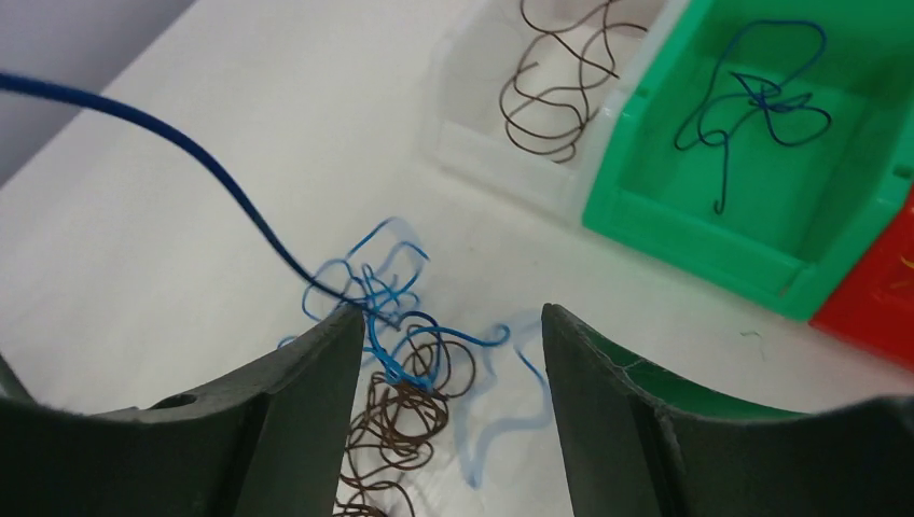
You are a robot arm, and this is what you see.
Question: If arms enter from the left and right edges of the photo and the nearer arm always does the grasp, should the right arm take the red bin at <864, 315>?
Answer: yes

Question: Of the two upright gridlines in a rule-of-thirds overlay, which one, left or right, is closer to the green plastic bin at <817, 193>?
Answer: right

